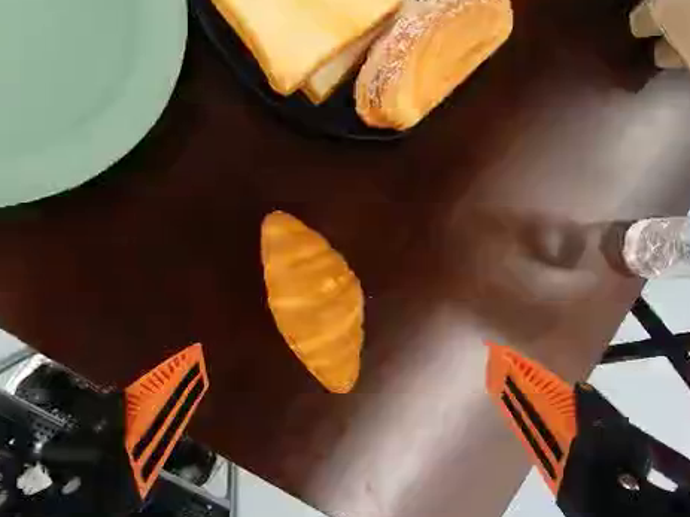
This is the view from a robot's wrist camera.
Let's figure out how wide the croissant is.
A. 3.1 centimetres
B. 6.6 centimetres
B.
What is the distance between the green plate near (3,42) and the croissant, measured point to point?
A. 36.0 centimetres
B. 25.5 centimetres
C. 18.1 centimetres
B.
Give me a length estimate for the croissant.
A. 26.3 centimetres
B. 6.3 centimetres
C. 12.9 centimetres
C.
Depth of the croissant from the viewer?
A. 24.2 centimetres
B. 11.6 centimetres
A.
